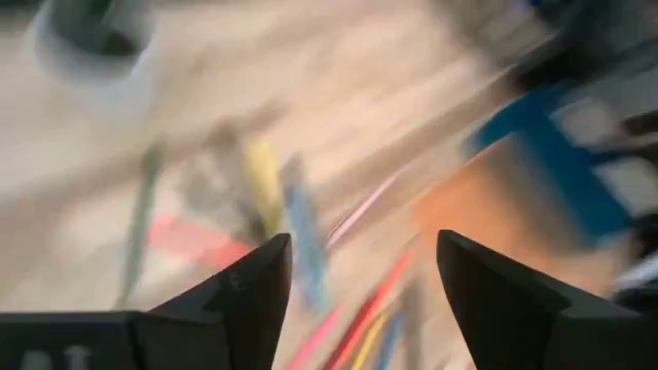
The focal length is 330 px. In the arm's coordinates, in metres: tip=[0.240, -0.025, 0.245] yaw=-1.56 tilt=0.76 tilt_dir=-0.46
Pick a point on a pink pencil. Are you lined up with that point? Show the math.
Pink pencil: at (321, 330)
Where the gripper would land if it went straight down: (242, 280)
Error right in the picture ≈ 0.085 m
Error up in the picture ≈ -0.050 m
Picture right, in the arm's axes = (cos(yaw), sin(yaw)) = (cos(-1.56), sin(-1.56)) = (0.011, -1.000)
Picture up, in the arm's axes = (-sin(yaw), cos(yaw)) = (1.000, 0.011)
Move = error right × picture right + error up × picture up = 0.085 × (0.011, -1.000) + (-0.050) × (1.000, 0.011) = (-0.049, -0.086) m
New position = tip + move = (0.240, -0.025) + (-0.049, -0.086) = (0.191, -0.111) m
Length of the move = √((-0.049)² + (-0.086)²) = 0.099 m
Lined up (within 0.02 m)? 0.099 ≥ 0.02, so no
